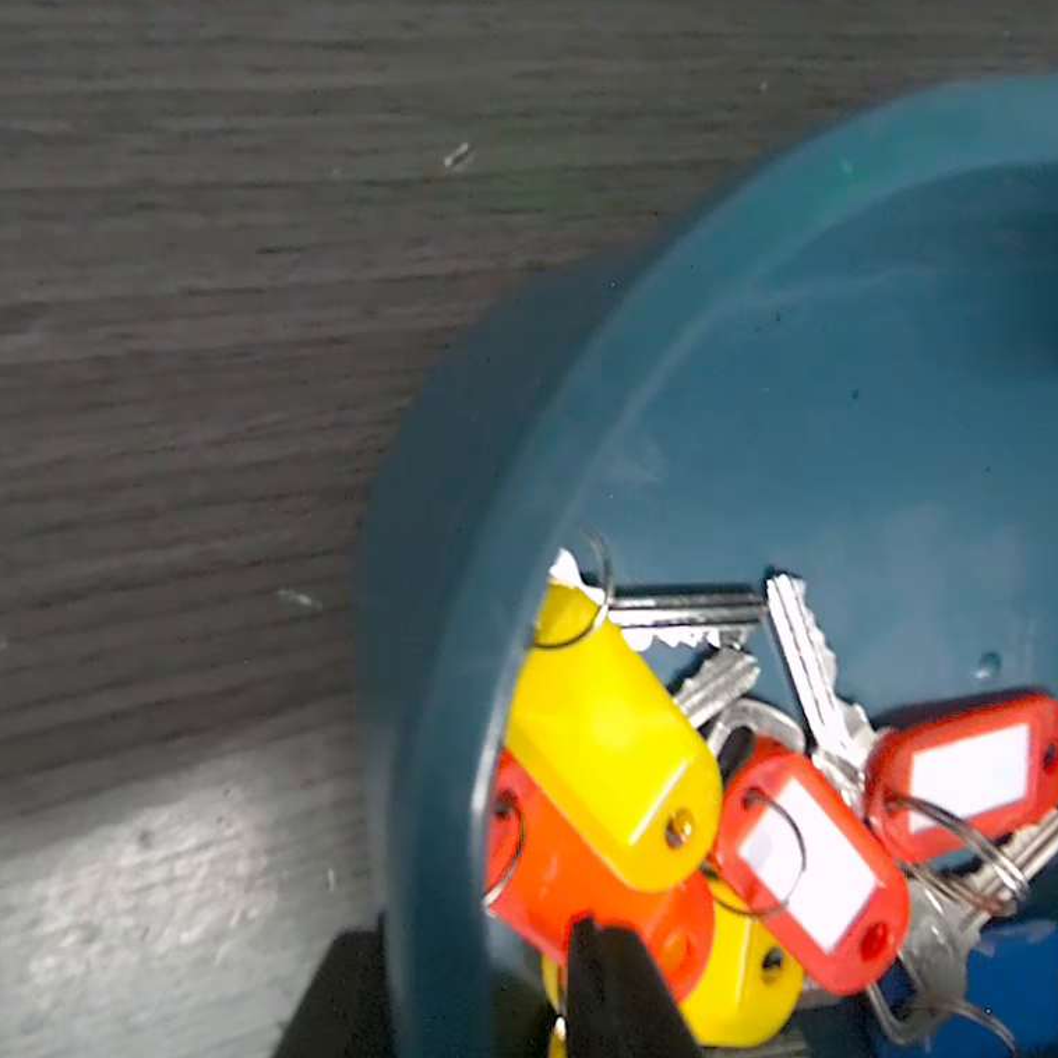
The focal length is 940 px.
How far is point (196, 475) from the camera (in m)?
0.112
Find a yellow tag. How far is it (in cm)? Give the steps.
Position in the image: (607, 747)
Edges: (544, 792), (668, 692)
Size in the image = √((668 - 544)² + (792 - 692)²) = 159 px
Real size ≈ 2.0 cm
Distance = focal length · real size / size in the image = 940 · 2.0 / 159 = 11.8 cm
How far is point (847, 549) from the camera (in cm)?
14.1
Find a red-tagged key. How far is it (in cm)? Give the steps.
Position in the image: (803, 863)
Edges: (760, 915), (862, 822)
Size in the image = √((862 - 760)² + (915 - 822)²) = 138 px
Real size ≈ 2.0 cm
Distance = focal length · real size / size in the image = 940 · 2.0 / 138 = 13.6 cm
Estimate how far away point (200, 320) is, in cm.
11.0
